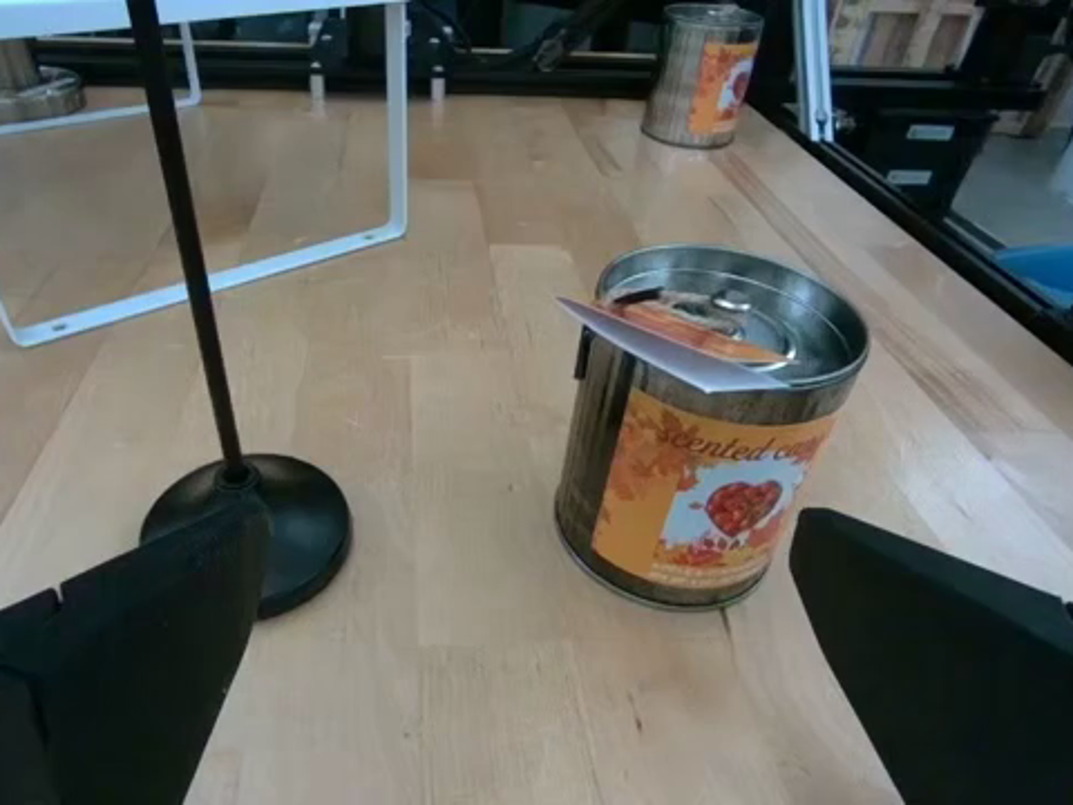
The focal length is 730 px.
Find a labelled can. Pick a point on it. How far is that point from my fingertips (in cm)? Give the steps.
Where the fingertips would meet: pixel (527, 537), depth ≈ 11.0 cm
Labelled can: pixel (709, 437), depth ≈ 18.6 cm
Ahead = object depth - fingertip depth = 18.6 - 11.0 = 7.6 cm
Right of the fingertips ≈ 5.4 cm
Down from the fingertips ≈ -1.2 cm
Distance = √(ahead² + right² + down²) = √(7.6² + 5.4² + (-1.2)²) = 9.4 cm
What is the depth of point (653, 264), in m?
0.22
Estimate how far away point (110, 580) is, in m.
0.08
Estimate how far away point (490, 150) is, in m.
0.56
